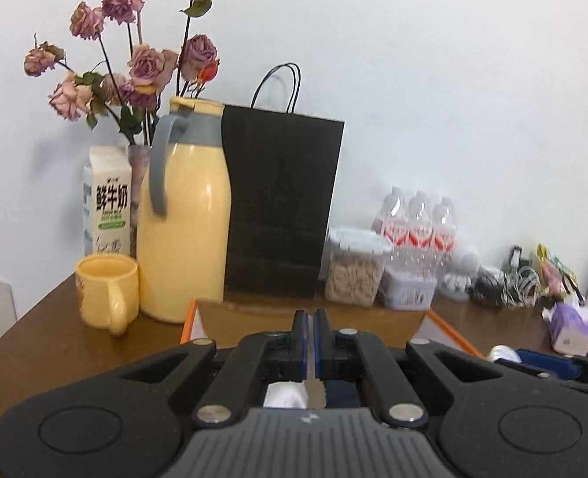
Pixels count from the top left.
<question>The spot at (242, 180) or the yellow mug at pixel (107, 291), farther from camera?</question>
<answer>The spot at (242, 180) sits farther back.</answer>
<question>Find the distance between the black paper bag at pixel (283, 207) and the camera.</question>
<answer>It's roughly 57.3 centimeters from the lens.</answer>
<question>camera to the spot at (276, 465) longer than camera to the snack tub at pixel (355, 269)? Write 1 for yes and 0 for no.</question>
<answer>0</answer>
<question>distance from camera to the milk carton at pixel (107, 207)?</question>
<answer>Depth: 47.7 centimeters.</answer>
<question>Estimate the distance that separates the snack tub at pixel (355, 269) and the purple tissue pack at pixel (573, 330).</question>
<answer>Looks like 46.3 centimeters.</answer>
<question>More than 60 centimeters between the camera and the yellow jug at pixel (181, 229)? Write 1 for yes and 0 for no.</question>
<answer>0</answer>
